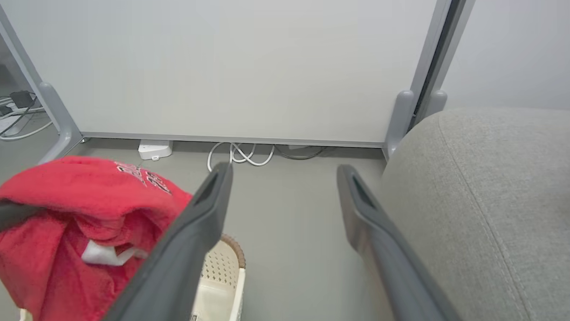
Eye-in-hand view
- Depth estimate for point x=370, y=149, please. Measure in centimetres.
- Looks like 85.2 centimetres.
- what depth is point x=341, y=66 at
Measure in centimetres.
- Estimated at 60.6 centimetres.
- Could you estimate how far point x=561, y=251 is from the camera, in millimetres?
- Roughly 195 millimetres from the viewpoint.
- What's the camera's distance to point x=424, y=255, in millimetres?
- That's 289 millimetres.
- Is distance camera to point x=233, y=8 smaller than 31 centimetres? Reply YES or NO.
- NO
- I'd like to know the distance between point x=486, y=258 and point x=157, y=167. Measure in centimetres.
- Straight line: 79.8 centimetres.
